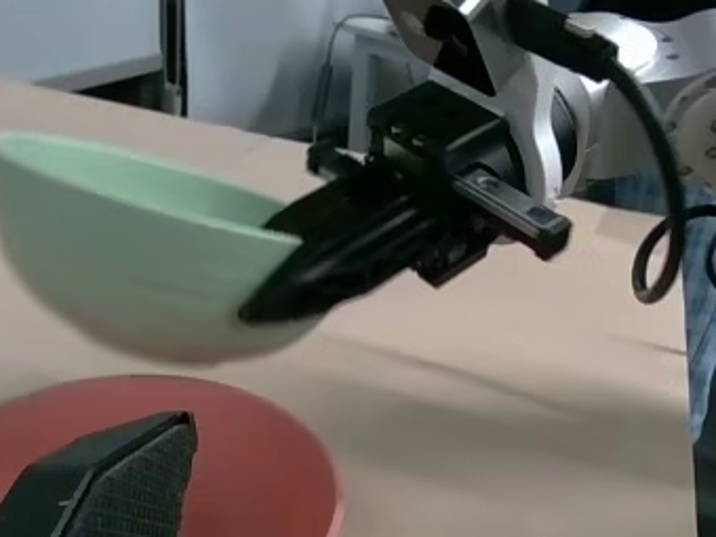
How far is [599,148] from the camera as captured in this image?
33.1 cm

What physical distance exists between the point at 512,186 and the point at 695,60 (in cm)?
9.0

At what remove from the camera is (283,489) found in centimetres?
28.9

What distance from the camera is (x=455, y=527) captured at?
0.330 meters

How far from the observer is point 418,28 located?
0.280 meters

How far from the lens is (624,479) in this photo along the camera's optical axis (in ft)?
1.208

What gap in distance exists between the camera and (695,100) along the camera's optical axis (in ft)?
1.028

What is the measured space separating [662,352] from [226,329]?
12.75 inches

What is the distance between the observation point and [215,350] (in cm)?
26.9

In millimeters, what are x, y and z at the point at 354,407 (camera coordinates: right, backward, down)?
(-1, -407, 69)

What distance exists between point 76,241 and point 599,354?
0.330m

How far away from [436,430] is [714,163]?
0.563ft

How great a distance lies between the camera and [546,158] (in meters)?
0.293

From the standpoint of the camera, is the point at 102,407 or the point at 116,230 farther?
the point at 102,407

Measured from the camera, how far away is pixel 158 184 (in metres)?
0.338

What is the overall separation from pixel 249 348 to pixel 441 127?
0.315 feet

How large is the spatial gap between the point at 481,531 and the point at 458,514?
1.2 centimetres

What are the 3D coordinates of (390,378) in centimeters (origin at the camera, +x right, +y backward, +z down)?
(1.8, -43.6, 5.8)

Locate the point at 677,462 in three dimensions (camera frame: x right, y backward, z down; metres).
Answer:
(0.152, -0.382, 0.092)
